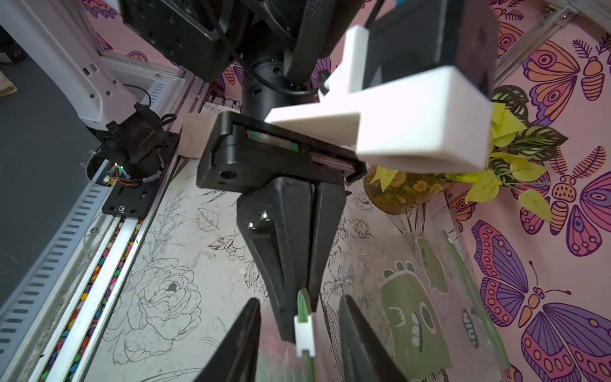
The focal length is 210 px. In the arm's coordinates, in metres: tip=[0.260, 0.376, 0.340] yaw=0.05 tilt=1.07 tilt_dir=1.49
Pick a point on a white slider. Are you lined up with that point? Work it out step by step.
White slider: pixel (304, 333)
Going straight down, the gripper lands at: (295, 312)
Gap right in the picture ~ 0.004 m
Gap up in the picture ~ -0.008 m
Picture right, in the arm's axes = (cos(yaw), sin(yaw)) = (cos(0.05), sin(0.05)) = (0.999, 0.050)
Picture up, in the arm's axes = (-sin(yaw), cos(yaw)) = (-0.050, 0.999)
Move = gap right * picture right + gap up * picture up = 0.004 * (0.999, 0.050) + (-0.008) * (-0.050, 0.999) = (0.004, -0.008) m
New position = tip + move = (0.260, 0.376) + (0.004, -0.008) = (0.264, 0.368) m
Length of the move = sqrt(0.004**2 + (-0.008)**2) = 0.009 m
Lined up (within 0.02 m)? 0.009 < 0.02, so yes
